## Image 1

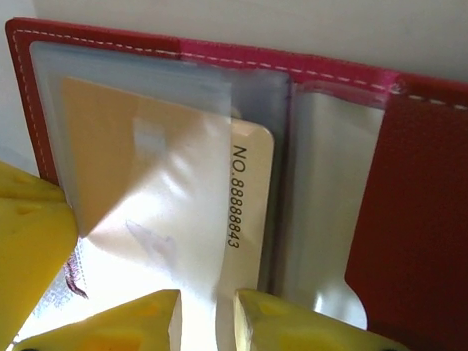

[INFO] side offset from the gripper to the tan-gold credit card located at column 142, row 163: 0.016 m left
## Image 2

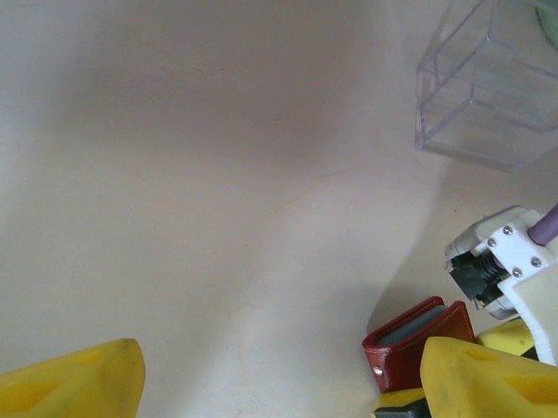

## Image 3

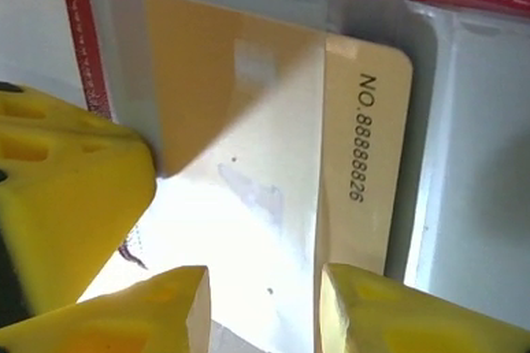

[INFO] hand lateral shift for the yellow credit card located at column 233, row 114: 0.007 m left
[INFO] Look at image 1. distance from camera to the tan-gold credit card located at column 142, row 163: 0.091 m
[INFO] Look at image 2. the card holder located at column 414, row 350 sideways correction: 0.081 m right
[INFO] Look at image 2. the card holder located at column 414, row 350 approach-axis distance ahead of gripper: 0.094 m
